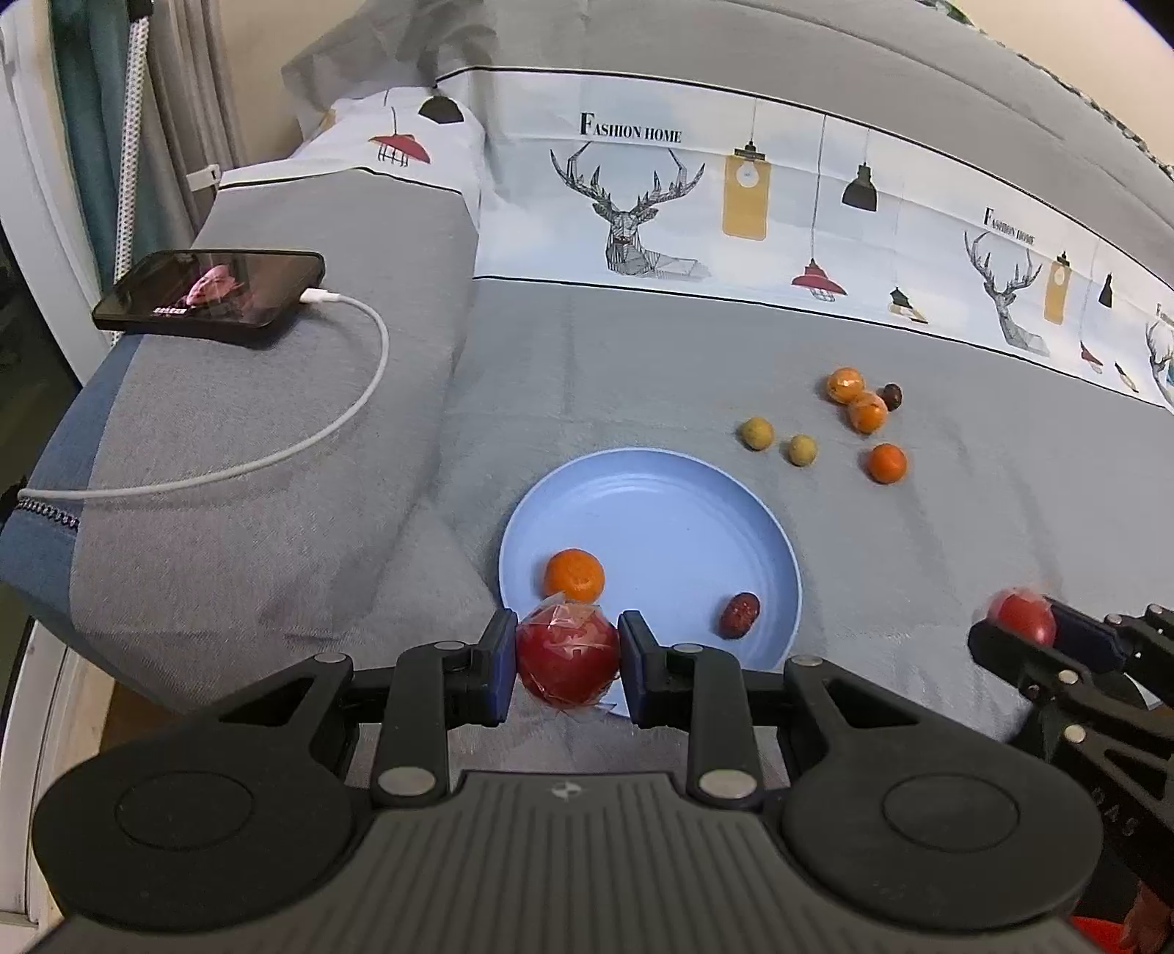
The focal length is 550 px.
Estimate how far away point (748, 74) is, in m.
0.500
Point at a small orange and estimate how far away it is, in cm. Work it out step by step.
Location: (574, 574)
Endpoints: (544, 569), (605, 580)
Span in pixels = sqrt((605 - 544)^2 + (580 - 569)^2) = 62 px
Real span ≈ 3.7 cm
Depth = focal length * real span / span in pixels = 550 * 3.7 / 62 = 32.8 cm
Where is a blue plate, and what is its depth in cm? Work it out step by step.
Location: (661, 514)
Endpoints: (511, 515), (801, 581)
Span in pixels = sqrt((801 - 511)^2 + (581 - 515)^2) = 297 px
Real span ≈ 19.9 cm
Depth = focal length * real span / span in pixels = 550 * 19.9 / 297 = 36.9 cm
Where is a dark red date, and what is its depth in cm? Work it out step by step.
Location: (739, 615)
Endpoints: (722, 638), (754, 594)
Span in pixels = sqrt((754 - 722)^2 + (638 - 594)^2) = 54 px
Real span ≈ 3.5 cm
Depth = focal length * real span / span in pixels = 550 * 3.5 / 54 = 35.6 cm
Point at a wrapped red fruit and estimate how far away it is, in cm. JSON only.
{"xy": [566, 655], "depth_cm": 12.8}
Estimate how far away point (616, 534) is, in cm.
37.4
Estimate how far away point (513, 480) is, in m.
0.402
